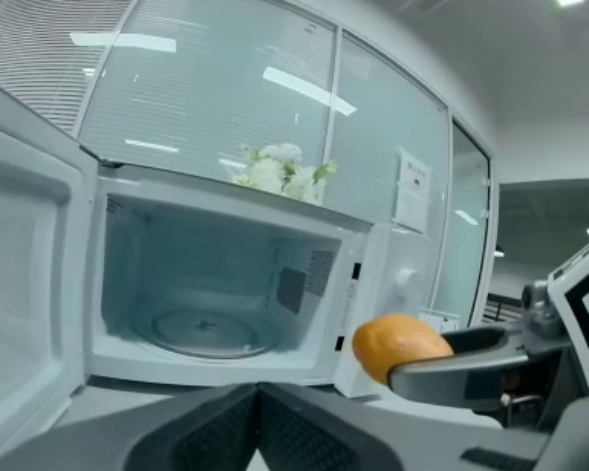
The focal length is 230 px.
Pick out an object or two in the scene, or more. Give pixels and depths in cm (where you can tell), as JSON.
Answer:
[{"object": "fruit", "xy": [404, 347], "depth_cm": 15.9}, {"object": "glass turntable", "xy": [208, 331]}]

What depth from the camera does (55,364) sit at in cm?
11.4

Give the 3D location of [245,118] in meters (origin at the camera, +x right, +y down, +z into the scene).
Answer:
(-0.198, -0.515, 0.959)

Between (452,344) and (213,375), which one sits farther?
(213,375)

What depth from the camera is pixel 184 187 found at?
22.1 centimetres

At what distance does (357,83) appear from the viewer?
1.256 metres

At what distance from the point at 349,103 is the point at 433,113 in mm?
867

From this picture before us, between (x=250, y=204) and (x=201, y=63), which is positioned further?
(x=201, y=63)

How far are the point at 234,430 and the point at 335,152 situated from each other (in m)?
1.226

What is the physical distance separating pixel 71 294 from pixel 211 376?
17.7cm

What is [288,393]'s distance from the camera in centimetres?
8.5

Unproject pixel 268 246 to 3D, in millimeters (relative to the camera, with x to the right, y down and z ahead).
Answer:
(-59, 26, 525)

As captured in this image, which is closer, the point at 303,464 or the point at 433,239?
the point at 303,464

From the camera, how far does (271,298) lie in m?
0.476

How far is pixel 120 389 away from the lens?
0.182 m

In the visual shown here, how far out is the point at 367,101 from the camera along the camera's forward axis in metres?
1.284

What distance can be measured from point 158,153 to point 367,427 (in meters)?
1.000

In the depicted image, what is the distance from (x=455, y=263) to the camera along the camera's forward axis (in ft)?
5.558
